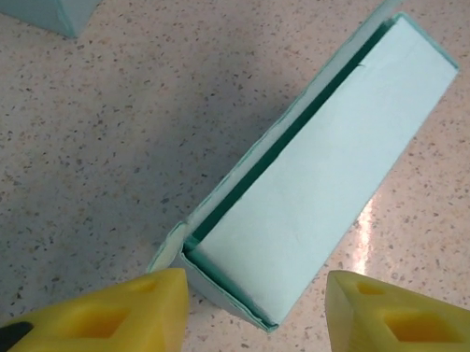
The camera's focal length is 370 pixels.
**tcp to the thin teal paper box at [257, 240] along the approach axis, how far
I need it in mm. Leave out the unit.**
31

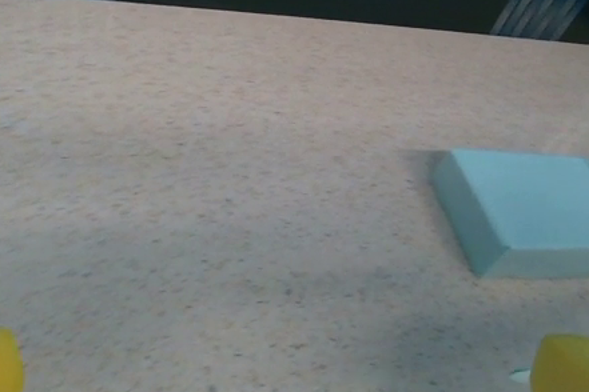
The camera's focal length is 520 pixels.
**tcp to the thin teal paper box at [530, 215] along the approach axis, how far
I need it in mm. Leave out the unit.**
286

